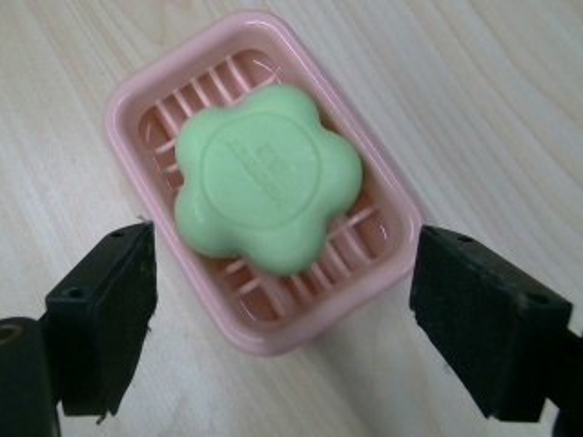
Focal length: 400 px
Given the pale green flower-shaped soap seen at [270, 168] and the pink soap dish seen at [270, 310], the object that is smaller in reality is the pale green flower-shaped soap.
Considering only the image's vertical axis, the way the pale green flower-shaped soap seen at [270, 168] lies from the pink soap dish seen at [270, 310] is up.
